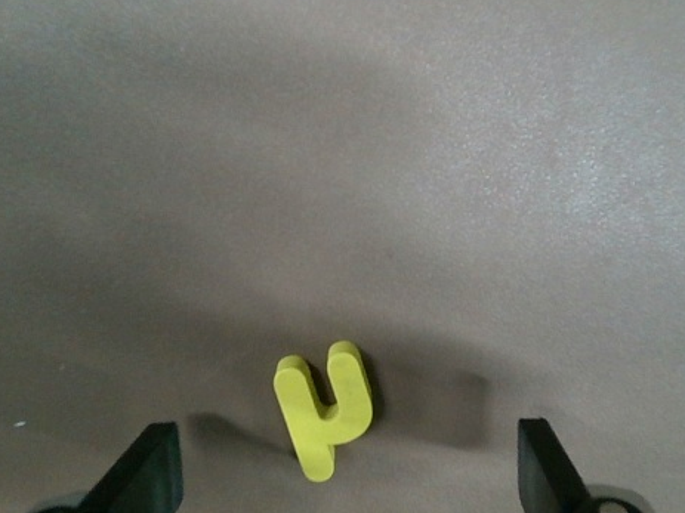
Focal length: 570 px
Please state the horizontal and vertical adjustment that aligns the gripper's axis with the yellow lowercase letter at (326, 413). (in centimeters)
0.6 cm to the left and 0.8 cm up
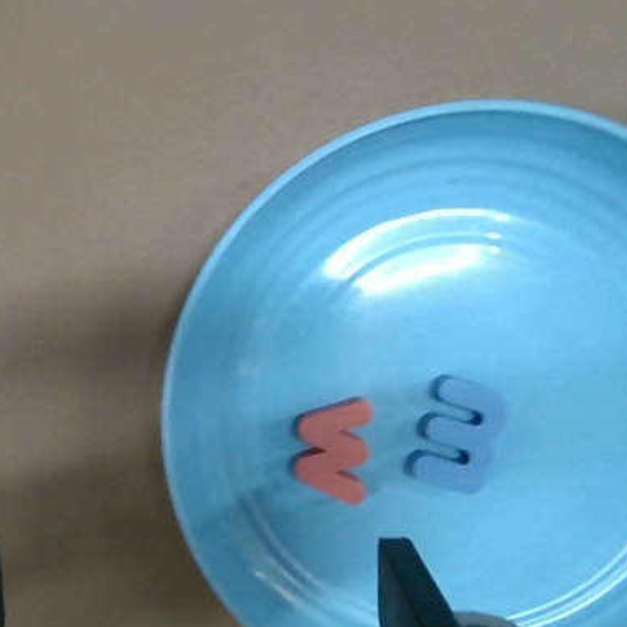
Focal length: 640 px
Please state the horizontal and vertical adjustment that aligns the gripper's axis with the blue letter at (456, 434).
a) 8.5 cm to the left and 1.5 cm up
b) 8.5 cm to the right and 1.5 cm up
b
